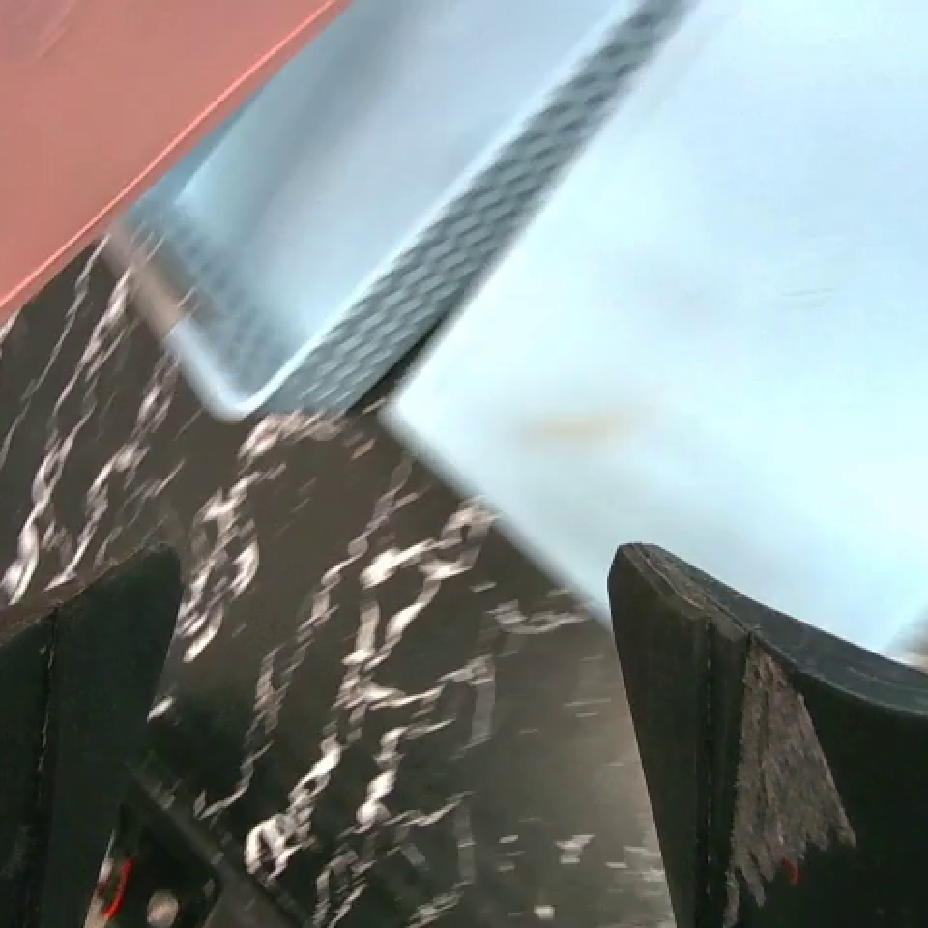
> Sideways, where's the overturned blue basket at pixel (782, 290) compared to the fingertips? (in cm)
Right: 12.3 cm
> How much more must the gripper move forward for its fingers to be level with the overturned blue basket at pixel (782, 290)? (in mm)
117 mm
